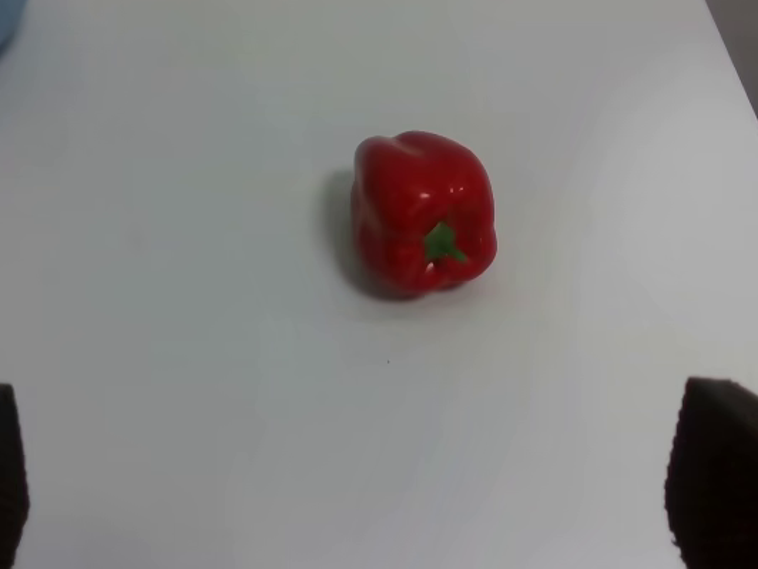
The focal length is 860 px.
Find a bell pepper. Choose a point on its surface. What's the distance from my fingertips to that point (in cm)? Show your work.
Where the fingertips would meet: pixel (363, 452), depth ~ 12.0 cm
Bell pepper: pixel (423, 204), depth ~ 41.8 cm
Ahead = object depth - fingertip depth = 41.8 - 12.0 = 29.8 cm
Right of the fingertips ~ 4.1 cm
Down from the fingertips ~ -4.4 cm
Total distance = sqrt(ahead**2 + right**2 + down**2) = sqrt(29.8**2 + 4.1**2 + (-4.4)**2) = 30.4 cm
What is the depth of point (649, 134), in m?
0.526
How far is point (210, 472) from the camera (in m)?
0.393
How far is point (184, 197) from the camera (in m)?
0.499
